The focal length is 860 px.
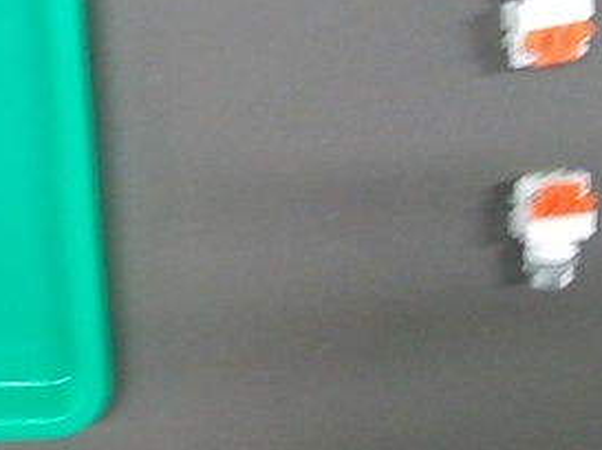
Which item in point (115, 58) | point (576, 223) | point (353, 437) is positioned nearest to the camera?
point (115, 58)

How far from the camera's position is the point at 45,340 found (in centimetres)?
51.2

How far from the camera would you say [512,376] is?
0.563 meters

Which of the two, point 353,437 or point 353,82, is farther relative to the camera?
point 353,437

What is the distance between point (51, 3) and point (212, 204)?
0.480 feet

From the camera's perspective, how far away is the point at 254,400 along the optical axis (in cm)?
54.4

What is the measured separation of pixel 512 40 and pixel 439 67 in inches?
1.58

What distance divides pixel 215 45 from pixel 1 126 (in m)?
0.130

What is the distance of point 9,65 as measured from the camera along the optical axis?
465 millimetres

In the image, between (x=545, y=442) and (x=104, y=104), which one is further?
(x=545, y=442)

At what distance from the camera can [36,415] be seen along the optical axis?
1.650ft

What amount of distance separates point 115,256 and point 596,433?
332mm

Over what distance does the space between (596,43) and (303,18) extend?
16.5 centimetres

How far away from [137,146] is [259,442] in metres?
0.208

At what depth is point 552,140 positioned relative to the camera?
0.523 metres

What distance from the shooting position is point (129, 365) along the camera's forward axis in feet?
1.724

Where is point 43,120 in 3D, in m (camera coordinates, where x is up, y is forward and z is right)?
(0.060, 0.474, -0.147)

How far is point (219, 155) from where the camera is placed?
49.8 cm

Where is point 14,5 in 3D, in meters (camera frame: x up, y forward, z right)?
(0.121, 0.457, -0.157)

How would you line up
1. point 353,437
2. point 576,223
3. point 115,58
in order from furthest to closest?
point 353,437, point 576,223, point 115,58

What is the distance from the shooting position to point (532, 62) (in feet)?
1.590

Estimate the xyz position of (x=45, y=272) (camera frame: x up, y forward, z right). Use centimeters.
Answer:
(-2.8, 50.0, -15.5)
